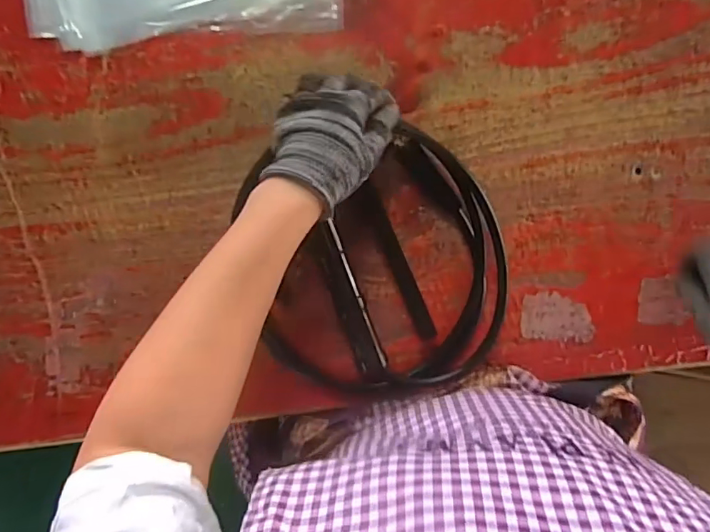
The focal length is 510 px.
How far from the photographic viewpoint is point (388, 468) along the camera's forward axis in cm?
27.4

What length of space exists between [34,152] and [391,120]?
314 mm

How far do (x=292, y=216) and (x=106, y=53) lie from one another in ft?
0.796

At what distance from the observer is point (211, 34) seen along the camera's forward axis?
1.441 ft

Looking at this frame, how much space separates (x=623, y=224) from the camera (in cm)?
45.0

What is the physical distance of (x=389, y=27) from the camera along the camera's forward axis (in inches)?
17.25

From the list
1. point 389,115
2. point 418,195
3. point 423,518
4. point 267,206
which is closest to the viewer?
point 423,518

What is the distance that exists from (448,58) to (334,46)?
0.100 m

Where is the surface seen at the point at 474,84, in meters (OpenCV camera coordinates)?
(0.105, -0.159, 0.438)

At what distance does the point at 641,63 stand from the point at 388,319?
12.49 inches

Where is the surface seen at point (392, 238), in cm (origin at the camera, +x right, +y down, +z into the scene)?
(3.3, -2.4, 44.0)

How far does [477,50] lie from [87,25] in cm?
33.5

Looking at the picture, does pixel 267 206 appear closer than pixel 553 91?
Yes

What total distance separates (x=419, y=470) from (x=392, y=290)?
0.666 ft

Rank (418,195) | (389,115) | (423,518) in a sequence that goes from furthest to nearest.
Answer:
(418,195) > (389,115) > (423,518)

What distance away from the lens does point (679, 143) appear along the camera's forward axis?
44.4 centimetres

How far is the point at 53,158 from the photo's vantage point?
0.445 metres

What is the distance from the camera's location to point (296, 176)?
1.145ft

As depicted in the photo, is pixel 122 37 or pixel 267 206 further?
pixel 122 37

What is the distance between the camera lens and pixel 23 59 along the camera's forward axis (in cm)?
44.2

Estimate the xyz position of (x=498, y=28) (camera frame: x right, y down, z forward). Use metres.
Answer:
(0.125, -0.208, 0.436)

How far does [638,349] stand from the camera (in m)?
0.458

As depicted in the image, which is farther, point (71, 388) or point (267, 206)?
point (71, 388)
